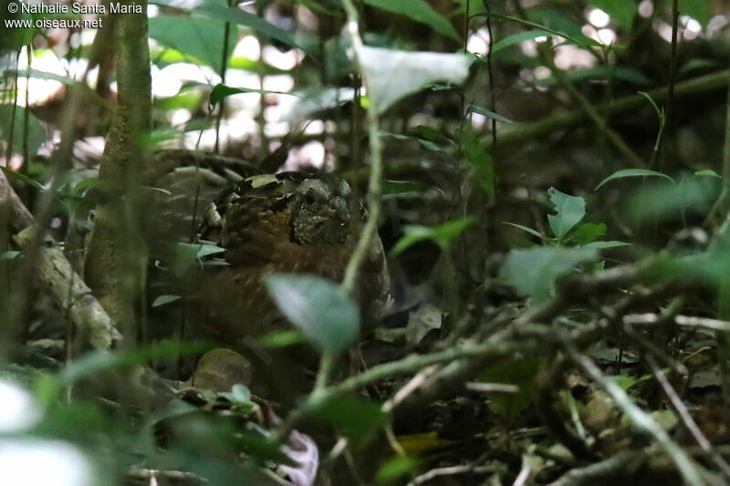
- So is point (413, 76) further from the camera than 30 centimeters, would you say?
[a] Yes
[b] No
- [a] Yes
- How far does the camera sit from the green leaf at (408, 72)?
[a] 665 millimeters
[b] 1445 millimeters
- [a] 665 millimeters
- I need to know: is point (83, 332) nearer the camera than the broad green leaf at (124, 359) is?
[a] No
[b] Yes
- [a] No
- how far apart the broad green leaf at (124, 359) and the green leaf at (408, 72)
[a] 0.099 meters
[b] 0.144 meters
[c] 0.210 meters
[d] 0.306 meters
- [c] 0.210 meters
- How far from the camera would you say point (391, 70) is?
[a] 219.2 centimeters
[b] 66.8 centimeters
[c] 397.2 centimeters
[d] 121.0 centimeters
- [b] 66.8 centimeters
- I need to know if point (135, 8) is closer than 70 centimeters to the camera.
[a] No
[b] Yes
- [a] No
